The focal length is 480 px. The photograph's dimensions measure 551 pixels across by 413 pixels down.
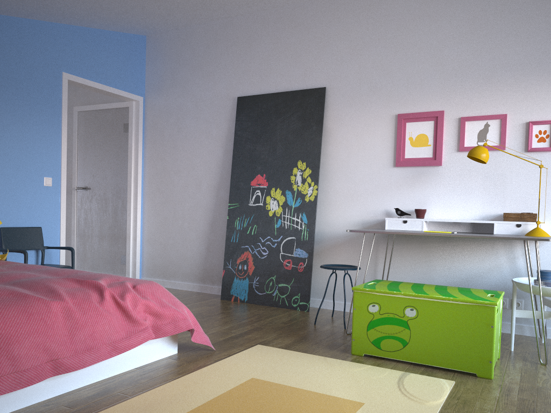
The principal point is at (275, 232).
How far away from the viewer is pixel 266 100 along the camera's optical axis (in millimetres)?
4591

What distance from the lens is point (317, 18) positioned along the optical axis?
4357 mm

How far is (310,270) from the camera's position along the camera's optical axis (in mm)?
4217

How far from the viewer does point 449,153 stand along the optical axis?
150 inches

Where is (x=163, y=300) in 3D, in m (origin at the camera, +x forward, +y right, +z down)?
(2.66, -0.62, 0.38)

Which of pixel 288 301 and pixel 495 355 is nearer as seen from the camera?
pixel 495 355

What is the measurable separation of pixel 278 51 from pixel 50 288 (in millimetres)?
3219

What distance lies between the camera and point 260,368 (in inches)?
102

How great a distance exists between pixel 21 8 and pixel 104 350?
122 inches

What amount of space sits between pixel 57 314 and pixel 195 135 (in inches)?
128

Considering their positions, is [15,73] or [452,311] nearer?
[452,311]

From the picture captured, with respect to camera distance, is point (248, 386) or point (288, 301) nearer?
point (248, 386)

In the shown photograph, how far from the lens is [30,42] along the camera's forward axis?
4201 millimetres

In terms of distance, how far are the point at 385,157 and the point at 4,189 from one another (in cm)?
326

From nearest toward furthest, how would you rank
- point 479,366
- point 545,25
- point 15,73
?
1. point 479,366
2. point 545,25
3. point 15,73

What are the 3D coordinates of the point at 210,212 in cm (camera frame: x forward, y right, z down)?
(499, -68, -22)

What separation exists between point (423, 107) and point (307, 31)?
1.34 meters

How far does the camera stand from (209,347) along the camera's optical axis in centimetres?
299

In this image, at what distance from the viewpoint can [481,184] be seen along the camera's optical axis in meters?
3.70

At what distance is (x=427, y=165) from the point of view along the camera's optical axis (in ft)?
12.7

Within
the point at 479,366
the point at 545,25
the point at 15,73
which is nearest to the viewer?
the point at 479,366

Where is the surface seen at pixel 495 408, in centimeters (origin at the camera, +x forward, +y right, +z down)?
(215, 99, 79)

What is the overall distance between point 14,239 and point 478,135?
3907 mm
